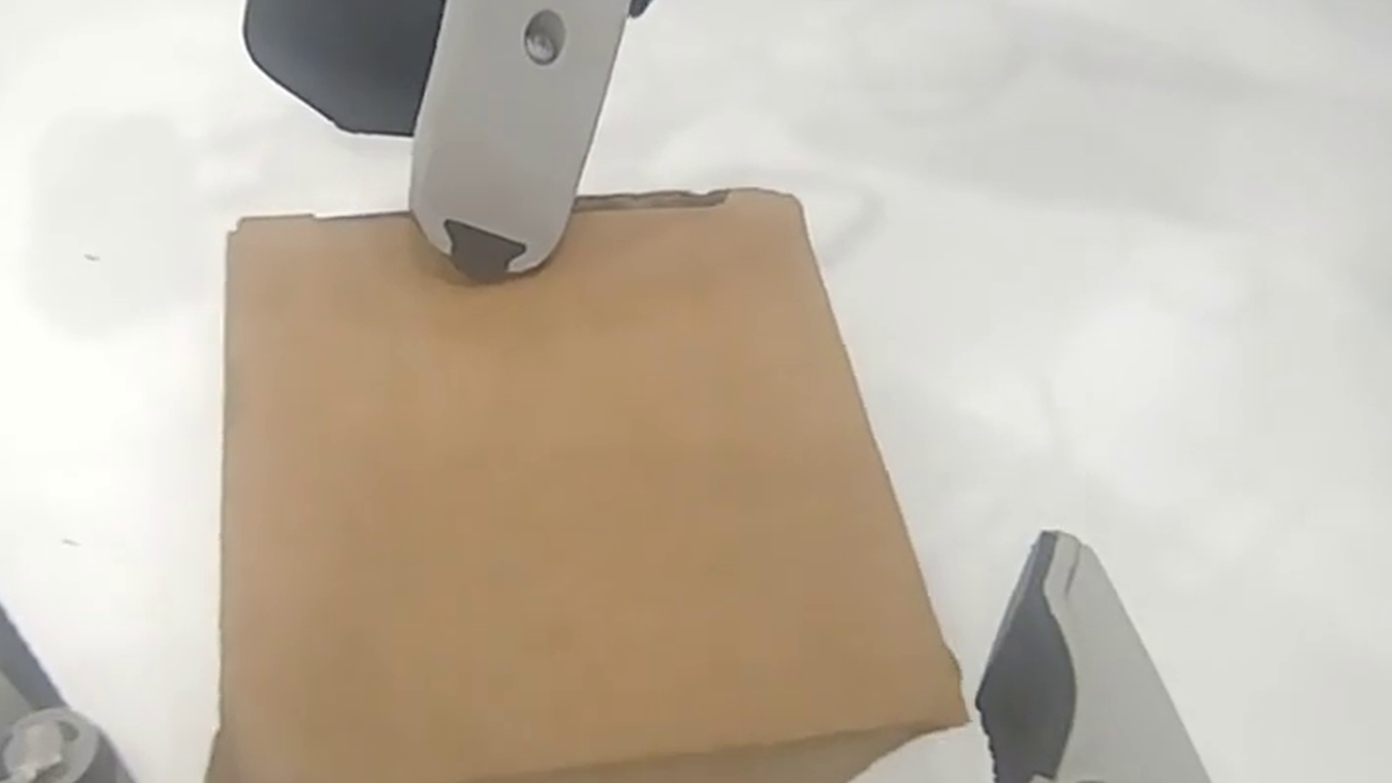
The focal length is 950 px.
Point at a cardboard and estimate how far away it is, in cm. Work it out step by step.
Pixel: (575, 569)
Edges: (223, 561), (900, 525)
Size in the image = sqrt((900 - 223)^2 + (561 - 525)^2) = 678 px
Real size ≈ 7.9 cm
Distance = focal length * real size / size in the image = 950 * 7.9 / 678 = 11.1 cm
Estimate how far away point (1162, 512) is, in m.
0.214
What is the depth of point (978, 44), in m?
0.291
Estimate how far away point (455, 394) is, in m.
0.119
